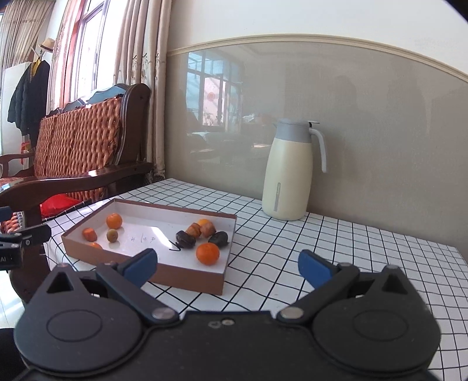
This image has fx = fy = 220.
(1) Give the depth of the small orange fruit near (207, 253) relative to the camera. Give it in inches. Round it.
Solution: 15 inches
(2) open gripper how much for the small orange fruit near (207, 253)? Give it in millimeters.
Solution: 42 millimeters
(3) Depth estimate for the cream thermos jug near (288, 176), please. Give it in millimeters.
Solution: 547 millimeters
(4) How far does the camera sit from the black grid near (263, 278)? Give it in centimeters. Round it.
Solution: 37 centimeters
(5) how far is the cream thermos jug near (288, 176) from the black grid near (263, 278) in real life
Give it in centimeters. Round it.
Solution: 28 centimeters
